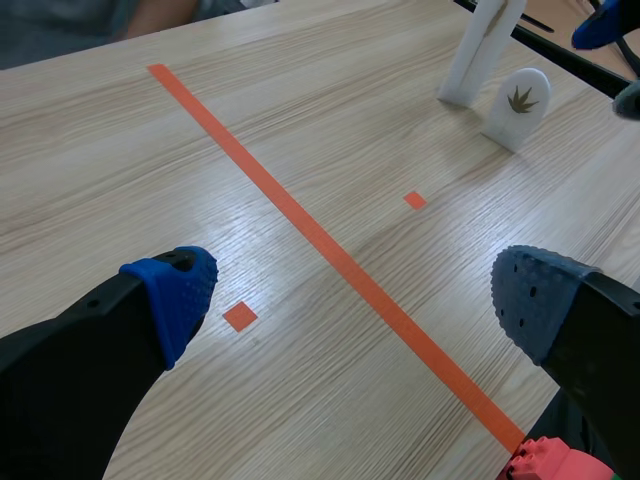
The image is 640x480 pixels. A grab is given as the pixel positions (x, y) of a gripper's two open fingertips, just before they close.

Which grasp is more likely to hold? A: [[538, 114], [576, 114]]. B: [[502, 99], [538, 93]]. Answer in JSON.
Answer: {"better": "B", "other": "slips"}

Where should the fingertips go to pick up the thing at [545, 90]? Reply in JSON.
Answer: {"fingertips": [[488, 78], [560, 118]]}

